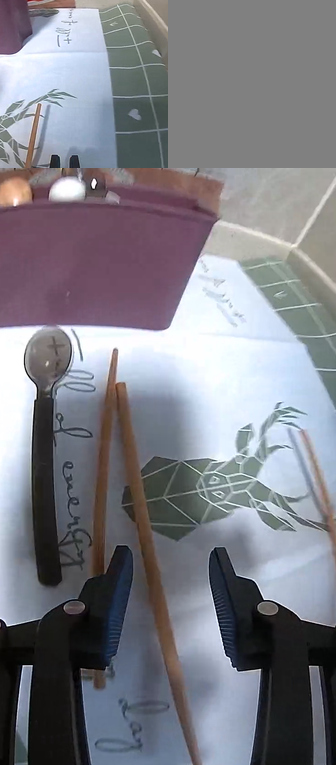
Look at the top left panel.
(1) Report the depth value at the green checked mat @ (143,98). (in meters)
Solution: 0.186 meters
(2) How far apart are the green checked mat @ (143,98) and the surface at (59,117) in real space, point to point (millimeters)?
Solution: 104 millimeters
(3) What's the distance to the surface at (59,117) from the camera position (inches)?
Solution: 6.8 inches
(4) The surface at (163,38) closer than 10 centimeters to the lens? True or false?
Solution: false
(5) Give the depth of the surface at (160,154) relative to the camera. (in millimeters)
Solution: 139 millimeters
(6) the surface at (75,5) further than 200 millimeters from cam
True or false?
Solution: true
